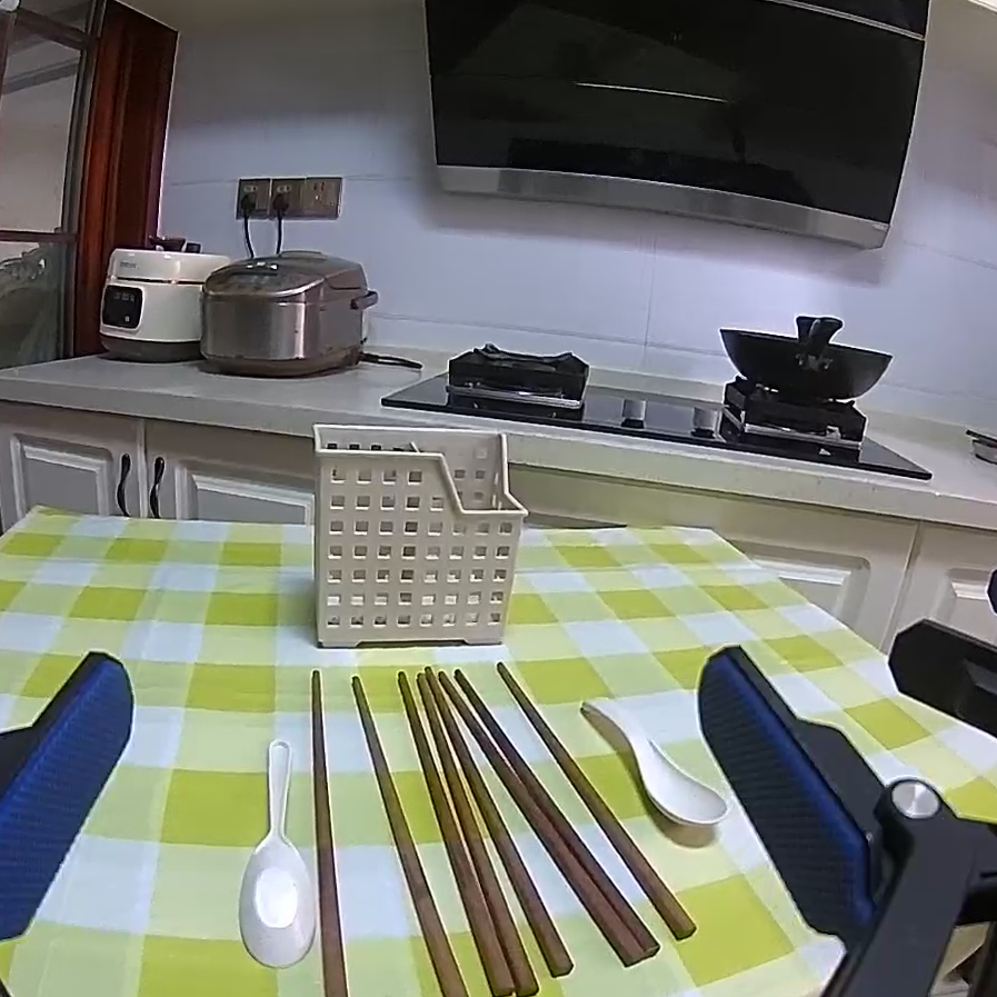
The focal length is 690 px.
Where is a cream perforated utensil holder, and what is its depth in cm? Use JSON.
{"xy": [417, 551], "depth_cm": 47.2}
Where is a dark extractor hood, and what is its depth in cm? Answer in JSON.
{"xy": [664, 90], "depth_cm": 101.8}
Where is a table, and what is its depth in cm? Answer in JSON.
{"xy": [152, 611], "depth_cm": 50.6}
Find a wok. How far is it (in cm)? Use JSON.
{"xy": [806, 365], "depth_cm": 88.4}
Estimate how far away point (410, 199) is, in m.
1.382
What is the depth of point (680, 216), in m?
1.244
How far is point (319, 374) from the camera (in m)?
1.203
